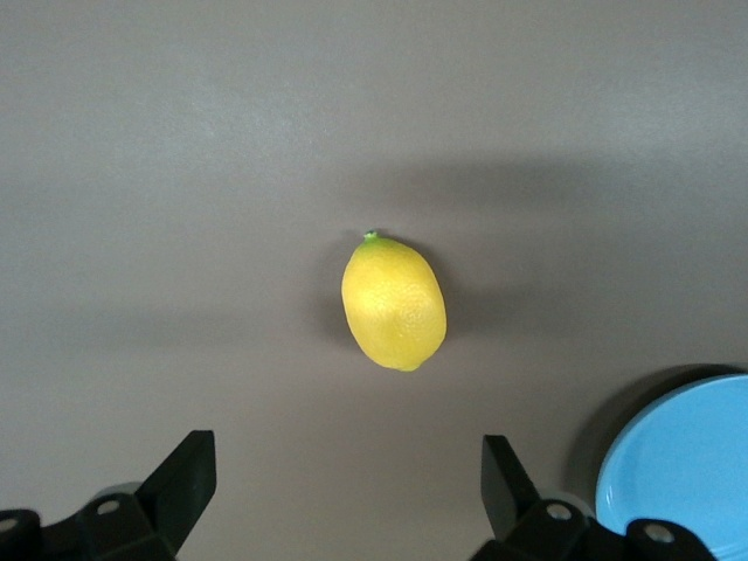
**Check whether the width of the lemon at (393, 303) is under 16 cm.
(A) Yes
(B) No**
(A)

